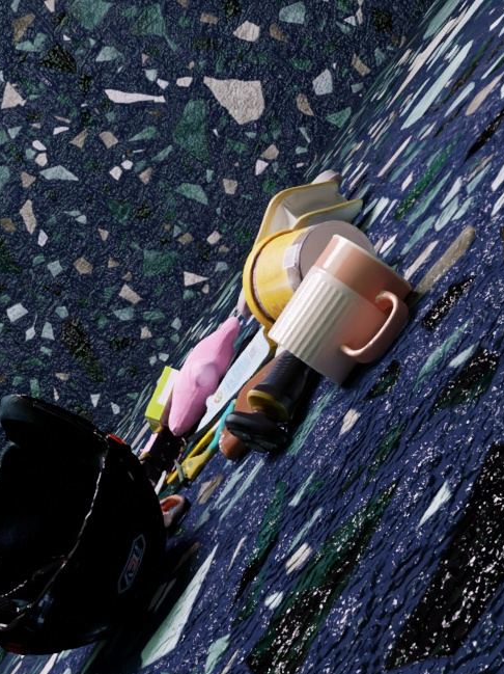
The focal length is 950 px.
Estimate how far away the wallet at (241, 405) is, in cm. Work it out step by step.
Edge pixels: (259, 369), (237, 460)
Actual size ≈ 10.2 cm
Apparent size = √((259 − 237)² + (460 − 369)²) = 94 px
Distance from the camera = focal length × actual size / apparent size = 950 × 10.2 / 94 = 103.1 cm
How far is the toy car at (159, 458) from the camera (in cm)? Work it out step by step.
Edge pixels: (183, 437), (151, 483)
Actual size ≈ 8.1 cm
Apparent size = √((183 − 151)² + (483 − 437)²) = 56 px
Distance from the camera = focal length × actual size / apparent size = 950 × 8.1 / 56 = 137.4 cm
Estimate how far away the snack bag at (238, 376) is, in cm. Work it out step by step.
Edge pixels: (268, 337), (192, 438)
Actual size ≈ 17.0 cm
Apparent size = √((268 − 192)² + (438 − 337)²) = 126 px
Distance from the camera = focal length × actual size / apparent size = 950 × 17.0 / 126 = 128.2 cm
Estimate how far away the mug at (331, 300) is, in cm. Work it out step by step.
Edge pixels: (379, 259), (308, 367)
Actual size ≈ 11.1 cm
Apparent size = √((379 − 308)² + (367 − 259)²) = 129 px
Distance from the camera = focal length × actual size / apparent size = 950 × 11.1 / 129 = 81.7 cm
